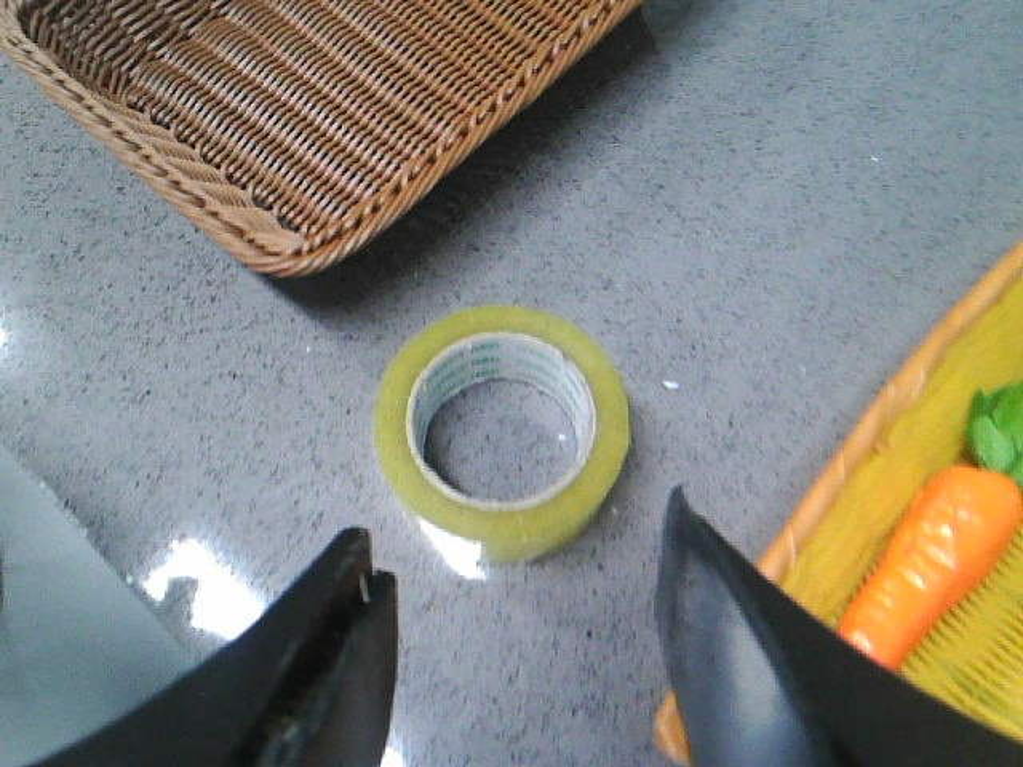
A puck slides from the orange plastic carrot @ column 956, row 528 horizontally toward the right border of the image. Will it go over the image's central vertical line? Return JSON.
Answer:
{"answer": "no"}
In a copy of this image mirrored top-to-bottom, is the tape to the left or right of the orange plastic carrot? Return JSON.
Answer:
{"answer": "left"}
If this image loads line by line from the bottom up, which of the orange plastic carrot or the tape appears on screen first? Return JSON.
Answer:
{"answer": "the orange plastic carrot"}
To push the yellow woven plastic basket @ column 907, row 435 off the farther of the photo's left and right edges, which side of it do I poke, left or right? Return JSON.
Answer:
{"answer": "right"}
